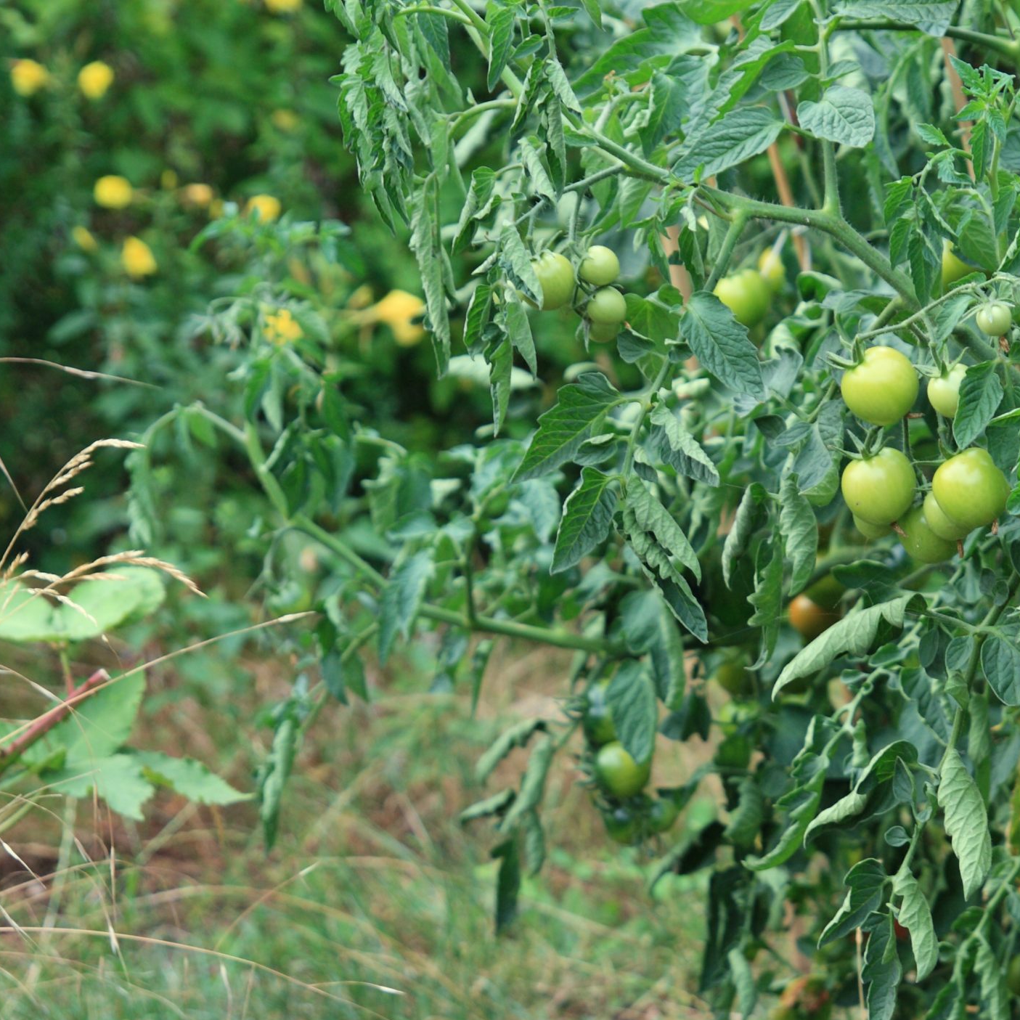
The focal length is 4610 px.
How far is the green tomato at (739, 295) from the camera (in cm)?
300.2
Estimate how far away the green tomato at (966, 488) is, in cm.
271.1
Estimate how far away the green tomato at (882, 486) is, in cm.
275.2
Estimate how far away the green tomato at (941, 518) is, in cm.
276.7
